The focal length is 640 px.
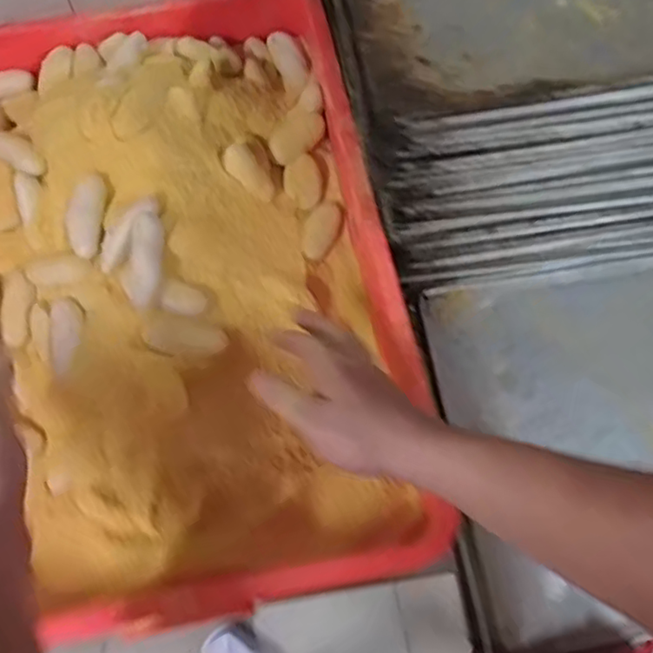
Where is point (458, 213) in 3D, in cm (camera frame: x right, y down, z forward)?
(11.2, -9.7, 54.2)

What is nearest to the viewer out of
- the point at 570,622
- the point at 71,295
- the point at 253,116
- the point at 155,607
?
the point at 155,607

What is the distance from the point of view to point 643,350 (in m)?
0.616

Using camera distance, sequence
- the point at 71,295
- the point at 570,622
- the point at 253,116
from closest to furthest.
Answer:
the point at 570,622 → the point at 71,295 → the point at 253,116

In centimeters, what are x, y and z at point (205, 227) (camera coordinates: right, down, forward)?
(-11.2, -9.1, 58.7)

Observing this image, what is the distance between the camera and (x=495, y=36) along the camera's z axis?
46.6 centimetres

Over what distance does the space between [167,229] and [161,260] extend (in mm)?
34

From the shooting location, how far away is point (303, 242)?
64.6cm

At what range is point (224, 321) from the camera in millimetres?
579

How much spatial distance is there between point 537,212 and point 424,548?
0.971 feet

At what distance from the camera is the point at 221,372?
54.8cm

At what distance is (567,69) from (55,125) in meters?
0.452

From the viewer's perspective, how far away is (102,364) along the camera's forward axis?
548 millimetres

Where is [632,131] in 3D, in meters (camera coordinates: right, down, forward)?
(0.229, -0.146, 0.476)

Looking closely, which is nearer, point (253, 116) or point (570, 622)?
point (570, 622)

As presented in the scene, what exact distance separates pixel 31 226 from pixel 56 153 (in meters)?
0.073

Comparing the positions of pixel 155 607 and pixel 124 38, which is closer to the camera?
pixel 155 607

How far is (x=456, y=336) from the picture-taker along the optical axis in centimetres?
61.3

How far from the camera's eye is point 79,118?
594 millimetres

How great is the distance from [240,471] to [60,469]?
164 millimetres

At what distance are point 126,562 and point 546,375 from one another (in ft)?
1.336

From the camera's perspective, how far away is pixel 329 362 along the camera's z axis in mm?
439

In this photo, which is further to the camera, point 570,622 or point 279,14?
point 279,14
